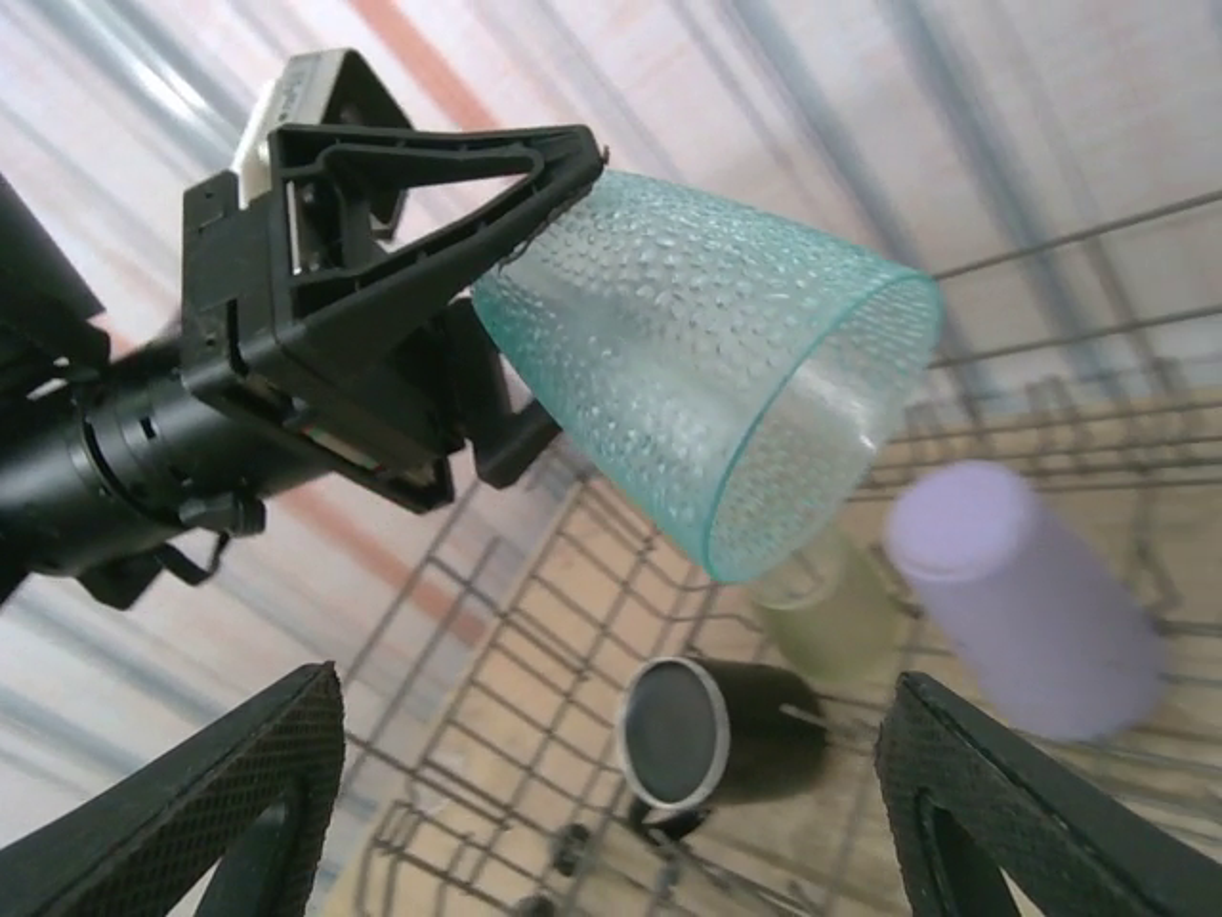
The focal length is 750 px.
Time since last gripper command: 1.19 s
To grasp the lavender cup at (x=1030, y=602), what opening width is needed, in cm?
7.1 cm
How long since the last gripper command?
1.19 s
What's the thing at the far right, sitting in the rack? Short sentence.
It's a lavender cup placed upside down.
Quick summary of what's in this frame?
A black robot gripper holds a textured, translucent teal cup over a wire rack with a few other cups in it, against a striped backdrop.
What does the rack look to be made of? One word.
Metal
